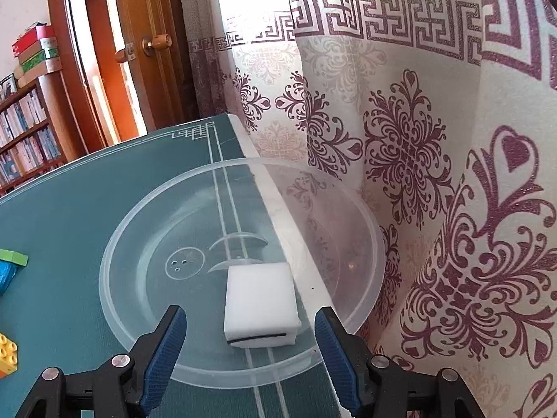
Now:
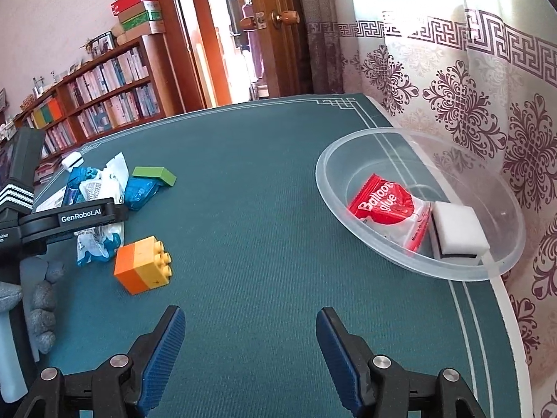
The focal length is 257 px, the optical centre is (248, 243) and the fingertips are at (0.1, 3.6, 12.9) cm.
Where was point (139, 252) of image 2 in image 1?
out of view
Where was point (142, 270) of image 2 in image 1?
out of view
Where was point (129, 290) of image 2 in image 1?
out of view
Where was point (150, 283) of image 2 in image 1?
[5, 370]
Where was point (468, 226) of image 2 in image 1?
[272, 296]
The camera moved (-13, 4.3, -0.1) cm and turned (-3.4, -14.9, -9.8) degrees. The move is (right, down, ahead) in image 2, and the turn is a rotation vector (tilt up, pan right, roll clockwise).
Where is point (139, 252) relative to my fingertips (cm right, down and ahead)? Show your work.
Match in image 1: out of view, so can't triangulate
Estimated depth ≈ 20.2 cm
Right of the camera ≈ -9.2 cm
Down from the camera ≈ 0.8 cm
Offset = (right, down, depth) - fingertips = (-9.2, 0.8, 20.2) - (0.1, 3.6, 12.9) = (-9.3, -2.8, 7.3) cm
Between the fingers? no
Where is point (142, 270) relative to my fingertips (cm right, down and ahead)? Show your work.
Match in image 1: out of view, so can't triangulate
Estimated depth ≈ 19.5 cm
Right of the camera ≈ -8.6 cm
Down from the camera ≈ 2.2 cm
Offset = (right, down, depth) - fingertips = (-8.6, 2.2, 19.5) - (0.1, 3.6, 12.9) = (-8.7, -1.4, 6.6) cm
Between the fingers? no
